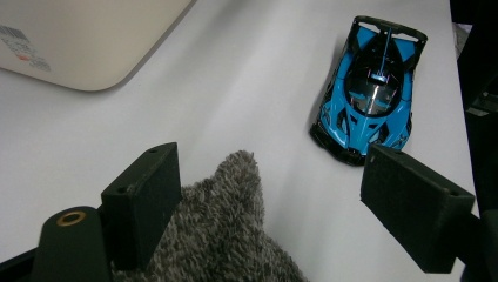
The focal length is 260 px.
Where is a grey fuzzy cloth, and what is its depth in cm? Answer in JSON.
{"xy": [216, 247], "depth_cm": 11.4}
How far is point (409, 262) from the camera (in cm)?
15.8
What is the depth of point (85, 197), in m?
0.169
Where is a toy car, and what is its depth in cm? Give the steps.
Location: (363, 118)
Edges: (332, 77), (410, 108)
Apparent size = sqrt((410 - 332)^2 + (108 - 77)^2) = 84 px
Actual size ≈ 6.5 cm
Distance = focal length * actual size / apparent size = 260 * 6.5 / 84 = 20.1 cm
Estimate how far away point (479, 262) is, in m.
0.056
